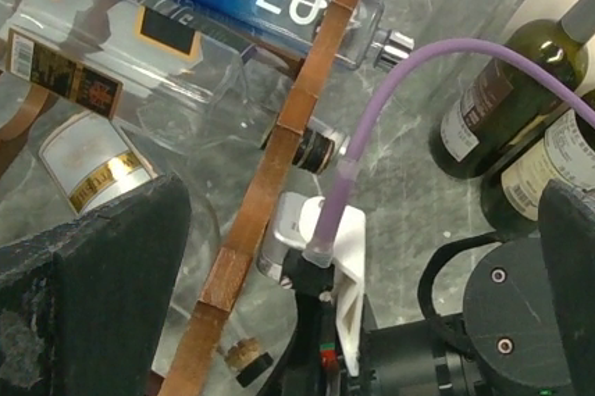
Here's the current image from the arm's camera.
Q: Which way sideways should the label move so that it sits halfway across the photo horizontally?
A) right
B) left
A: B
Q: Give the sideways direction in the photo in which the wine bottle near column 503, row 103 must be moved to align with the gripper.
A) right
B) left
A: B
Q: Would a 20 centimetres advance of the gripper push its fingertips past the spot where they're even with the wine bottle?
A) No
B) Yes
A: A
